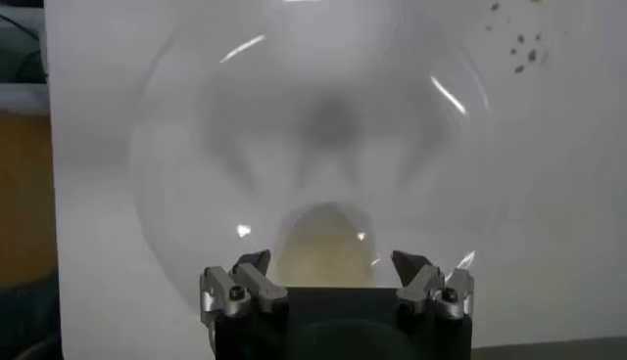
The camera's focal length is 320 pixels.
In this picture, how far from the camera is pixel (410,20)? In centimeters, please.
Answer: 28.2
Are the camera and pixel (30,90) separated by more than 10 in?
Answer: Yes
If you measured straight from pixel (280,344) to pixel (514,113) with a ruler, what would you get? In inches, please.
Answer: 12.3
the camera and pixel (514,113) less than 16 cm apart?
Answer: No
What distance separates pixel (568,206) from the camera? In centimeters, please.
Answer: 32.4
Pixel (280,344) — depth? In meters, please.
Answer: 0.126
